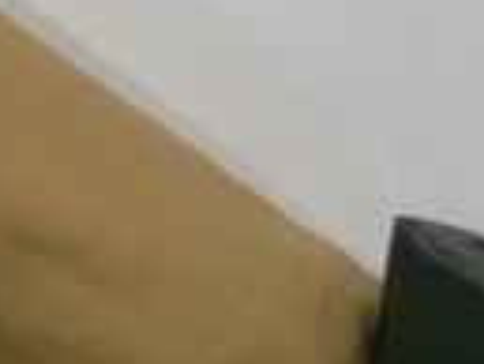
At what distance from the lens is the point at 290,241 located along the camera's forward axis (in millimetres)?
109

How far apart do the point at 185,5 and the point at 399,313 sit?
75 mm

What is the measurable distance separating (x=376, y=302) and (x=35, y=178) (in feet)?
0.160

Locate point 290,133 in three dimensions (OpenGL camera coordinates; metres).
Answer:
(0.007, 0.007, -0.133)

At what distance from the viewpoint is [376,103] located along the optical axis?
13.5 cm

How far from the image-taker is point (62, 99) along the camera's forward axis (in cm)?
12.6

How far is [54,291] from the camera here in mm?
96

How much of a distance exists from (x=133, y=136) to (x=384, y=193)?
0.037m

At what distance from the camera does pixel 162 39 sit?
0.143 metres

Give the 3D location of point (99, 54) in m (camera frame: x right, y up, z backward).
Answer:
(-0.025, 0.022, -0.142)

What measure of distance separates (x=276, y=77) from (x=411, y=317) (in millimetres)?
58

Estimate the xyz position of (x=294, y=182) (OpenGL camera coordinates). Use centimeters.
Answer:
(0.7, 0.0, -12.8)

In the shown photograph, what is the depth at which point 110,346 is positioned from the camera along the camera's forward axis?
3.63 inches

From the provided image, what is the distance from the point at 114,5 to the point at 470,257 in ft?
0.277

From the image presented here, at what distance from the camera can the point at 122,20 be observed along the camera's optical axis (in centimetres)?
14.6

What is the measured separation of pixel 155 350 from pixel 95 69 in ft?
0.207

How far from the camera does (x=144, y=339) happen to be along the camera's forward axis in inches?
3.65

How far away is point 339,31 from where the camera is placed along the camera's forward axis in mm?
143
